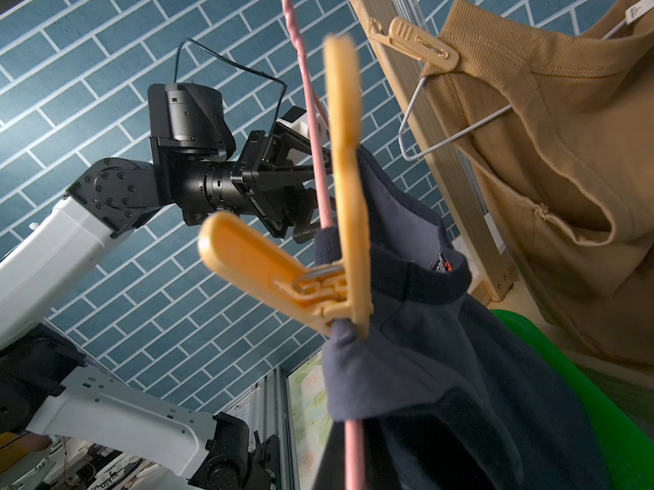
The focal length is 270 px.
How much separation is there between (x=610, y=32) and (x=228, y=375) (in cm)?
86.3

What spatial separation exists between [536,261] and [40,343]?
563mm

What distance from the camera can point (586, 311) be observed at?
1.002ft

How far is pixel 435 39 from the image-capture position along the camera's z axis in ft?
0.683

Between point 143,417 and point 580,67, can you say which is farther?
point 143,417

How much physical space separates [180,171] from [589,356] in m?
0.483

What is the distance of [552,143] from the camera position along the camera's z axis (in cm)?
21.8

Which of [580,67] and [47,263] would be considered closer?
[580,67]

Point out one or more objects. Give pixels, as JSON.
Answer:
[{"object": "yellow clothespin", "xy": [350, 212]}]

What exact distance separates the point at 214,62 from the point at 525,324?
700 mm

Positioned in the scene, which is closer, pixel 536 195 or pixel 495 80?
pixel 495 80

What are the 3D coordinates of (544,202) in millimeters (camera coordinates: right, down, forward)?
(211, -38, 251)

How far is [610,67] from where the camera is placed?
0.194 m

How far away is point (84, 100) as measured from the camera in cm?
56.7

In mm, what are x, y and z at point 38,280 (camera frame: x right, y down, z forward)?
(-294, 35, 307)

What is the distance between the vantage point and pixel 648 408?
0.239m

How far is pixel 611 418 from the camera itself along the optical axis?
0.655 feet

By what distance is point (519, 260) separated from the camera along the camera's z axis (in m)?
0.295
